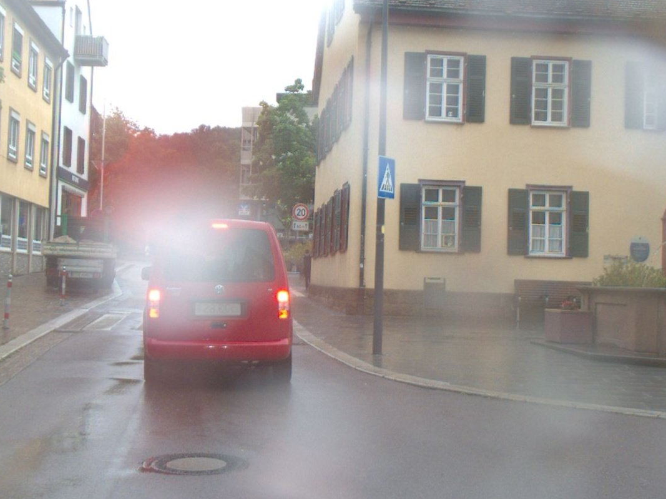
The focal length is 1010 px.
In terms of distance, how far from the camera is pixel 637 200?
25169mm

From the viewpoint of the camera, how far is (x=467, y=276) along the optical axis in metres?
24.6

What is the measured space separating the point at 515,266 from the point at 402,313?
301cm

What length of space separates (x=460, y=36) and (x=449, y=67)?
427 centimetres

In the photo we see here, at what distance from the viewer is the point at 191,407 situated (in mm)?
10476

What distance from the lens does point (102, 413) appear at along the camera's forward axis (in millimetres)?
9484

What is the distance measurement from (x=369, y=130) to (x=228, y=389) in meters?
14.5

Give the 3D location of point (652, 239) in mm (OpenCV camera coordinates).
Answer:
(7863, -243, 25180)

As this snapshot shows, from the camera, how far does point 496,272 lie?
81.0 ft

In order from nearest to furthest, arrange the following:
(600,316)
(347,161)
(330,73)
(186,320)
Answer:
(186,320)
(600,316)
(347,161)
(330,73)

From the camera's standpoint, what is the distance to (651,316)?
15.0 meters

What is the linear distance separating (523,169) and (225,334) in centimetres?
1533

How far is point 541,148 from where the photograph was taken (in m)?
25.0

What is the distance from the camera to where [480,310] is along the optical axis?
24.6m

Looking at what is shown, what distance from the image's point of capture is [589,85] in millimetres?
25034

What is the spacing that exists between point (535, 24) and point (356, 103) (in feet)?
15.3

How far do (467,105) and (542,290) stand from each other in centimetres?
469

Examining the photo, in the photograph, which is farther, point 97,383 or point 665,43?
point 665,43

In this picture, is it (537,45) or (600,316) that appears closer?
(600,316)

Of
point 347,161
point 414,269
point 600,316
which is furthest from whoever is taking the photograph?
point 347,161

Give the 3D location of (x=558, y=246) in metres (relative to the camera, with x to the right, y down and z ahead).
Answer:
(5.54, -0.08, 25.10)

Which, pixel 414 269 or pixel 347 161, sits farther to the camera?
pixel 347 161

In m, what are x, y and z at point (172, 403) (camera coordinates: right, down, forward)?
(-1.73, 1.58, 10.79)
